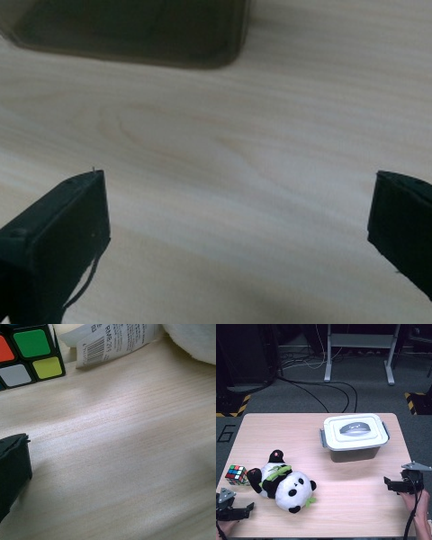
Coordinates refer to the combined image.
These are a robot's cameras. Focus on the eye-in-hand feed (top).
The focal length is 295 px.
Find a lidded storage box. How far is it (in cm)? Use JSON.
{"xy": [130, 31], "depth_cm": 19.7}
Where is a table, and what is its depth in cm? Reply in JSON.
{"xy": [252, 142], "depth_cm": 18.0}
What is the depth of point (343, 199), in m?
0.159
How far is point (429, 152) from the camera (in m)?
0.171
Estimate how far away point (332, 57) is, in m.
0.214
